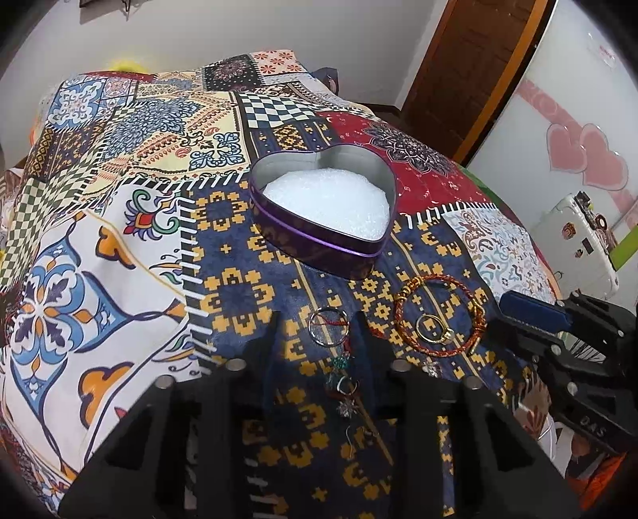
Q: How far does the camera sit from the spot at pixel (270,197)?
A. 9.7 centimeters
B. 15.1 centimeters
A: B
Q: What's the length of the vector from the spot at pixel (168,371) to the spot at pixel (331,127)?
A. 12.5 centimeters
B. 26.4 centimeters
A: B
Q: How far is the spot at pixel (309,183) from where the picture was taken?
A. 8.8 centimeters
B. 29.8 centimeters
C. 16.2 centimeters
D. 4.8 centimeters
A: C
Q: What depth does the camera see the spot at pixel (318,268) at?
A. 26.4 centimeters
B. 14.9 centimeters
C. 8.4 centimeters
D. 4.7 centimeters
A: B
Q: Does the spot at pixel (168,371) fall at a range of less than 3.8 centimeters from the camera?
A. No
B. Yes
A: A
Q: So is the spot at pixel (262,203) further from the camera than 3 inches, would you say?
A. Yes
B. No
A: A
